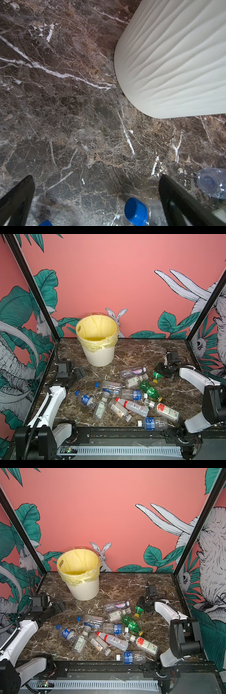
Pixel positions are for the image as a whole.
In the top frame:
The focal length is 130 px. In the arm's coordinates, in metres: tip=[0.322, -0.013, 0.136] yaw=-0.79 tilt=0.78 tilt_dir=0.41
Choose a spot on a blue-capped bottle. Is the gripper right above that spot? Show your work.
Blue-capped bottle: pixel (136, 211)
Where the gripper would land: (68, 161)
Gap right in the image ≈ 0.095 m
Gap up in the image ≈ -0.063 m
Image right, in the arm's axes = (cos(yaw), sin(yaw)) = (cos(-0.79), sin(-0.79)) = (0.704, -0.710)
Image up, in the arm's axes = (-sin(yaw), cos(yaw)) = (0.710, 0.704)
Move = gap right · image right + gap up · image up = 0.095 · (0.704, -0.710) + (-0.063) · (0.710, 0.704) = (0.022, -0.112) m
Target = tip + move = (0.322, -0.013) + (0.022, -0.112) = (0.344, -0.125) m
Distance to move = √(0.022² + (-0.112)²) = 0.114 m
Lined up (within 0.02 m)? 0.114 ≥ 0.02, so no
